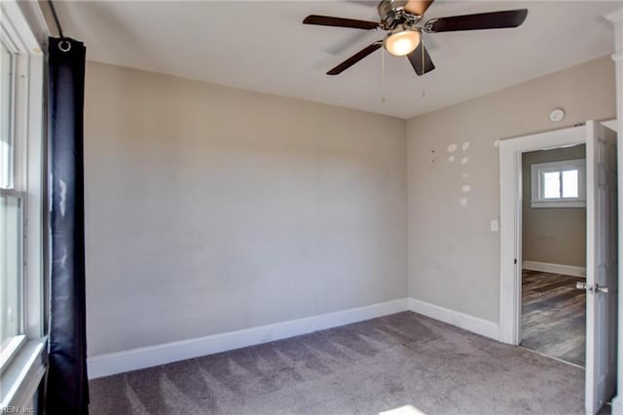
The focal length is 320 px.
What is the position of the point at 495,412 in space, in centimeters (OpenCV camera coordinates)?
(124, 138, 218)

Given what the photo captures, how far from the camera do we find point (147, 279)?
283cm

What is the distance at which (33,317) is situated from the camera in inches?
67.5

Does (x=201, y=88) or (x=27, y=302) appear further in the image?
(x=201, y=88)

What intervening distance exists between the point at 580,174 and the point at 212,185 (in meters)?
6.78

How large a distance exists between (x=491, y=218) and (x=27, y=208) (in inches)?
151

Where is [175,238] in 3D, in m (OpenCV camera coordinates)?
(-1.24, 0.28, 2.95)

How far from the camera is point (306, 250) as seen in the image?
142 inches

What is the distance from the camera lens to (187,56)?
2.59 metres

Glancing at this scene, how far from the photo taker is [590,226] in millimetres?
2102

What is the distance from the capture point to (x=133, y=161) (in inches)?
110

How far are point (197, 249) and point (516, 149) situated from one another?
3.27 m

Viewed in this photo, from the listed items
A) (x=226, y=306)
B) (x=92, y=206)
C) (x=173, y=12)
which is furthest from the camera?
(x=226, y=306)

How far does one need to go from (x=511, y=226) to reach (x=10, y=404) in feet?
12.4

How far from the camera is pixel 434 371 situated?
272 cm

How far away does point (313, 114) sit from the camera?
12.1ft

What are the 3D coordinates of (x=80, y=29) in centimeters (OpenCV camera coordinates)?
(-158, -121, 220)

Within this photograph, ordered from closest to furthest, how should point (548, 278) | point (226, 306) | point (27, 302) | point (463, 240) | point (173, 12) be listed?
point (27, 302) < point (173, 12) < point (226, 306) < point (463, 240) < point (548, 278)

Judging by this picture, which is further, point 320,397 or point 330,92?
point 330,92

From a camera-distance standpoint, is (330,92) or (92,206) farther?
(330,92)

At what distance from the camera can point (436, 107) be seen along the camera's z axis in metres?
3.90

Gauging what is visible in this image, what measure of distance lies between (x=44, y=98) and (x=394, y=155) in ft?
11.9

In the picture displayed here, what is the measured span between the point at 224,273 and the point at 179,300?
459 millimetres
